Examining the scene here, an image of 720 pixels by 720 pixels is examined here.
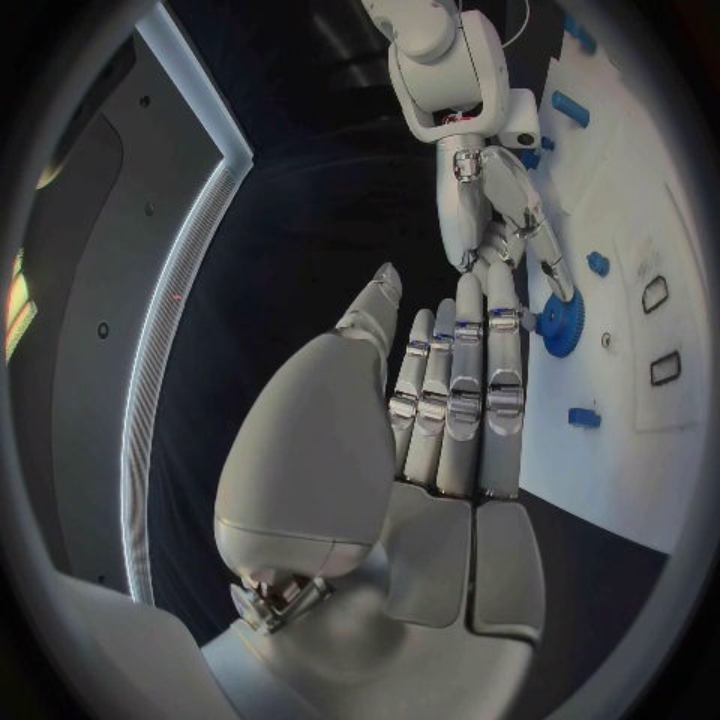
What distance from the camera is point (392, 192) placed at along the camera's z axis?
711 mm

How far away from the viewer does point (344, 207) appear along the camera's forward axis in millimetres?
754

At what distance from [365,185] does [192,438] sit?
123.2 cm

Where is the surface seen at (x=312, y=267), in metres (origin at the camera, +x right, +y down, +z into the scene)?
(-0.190, -0.276, 0.726)

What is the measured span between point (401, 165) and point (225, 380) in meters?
1.07

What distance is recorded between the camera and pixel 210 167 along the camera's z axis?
3.179 ft

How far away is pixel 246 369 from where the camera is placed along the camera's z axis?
0.73 m

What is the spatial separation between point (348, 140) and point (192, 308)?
1186mm

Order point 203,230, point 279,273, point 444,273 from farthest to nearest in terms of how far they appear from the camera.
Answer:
point 203,230
point 279,273
point 444,273

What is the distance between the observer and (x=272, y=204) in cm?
91.8

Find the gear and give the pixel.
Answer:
(563,321)

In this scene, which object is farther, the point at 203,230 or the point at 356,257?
the point at 203,230

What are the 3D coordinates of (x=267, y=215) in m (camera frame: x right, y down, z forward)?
(-0.503, -0.608, 0.907)

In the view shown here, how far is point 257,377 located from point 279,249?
0.45 metres

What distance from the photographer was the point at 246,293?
815mm

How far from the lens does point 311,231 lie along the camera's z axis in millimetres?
773

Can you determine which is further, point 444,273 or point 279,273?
point 279,273

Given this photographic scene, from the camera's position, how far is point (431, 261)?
1.979ft
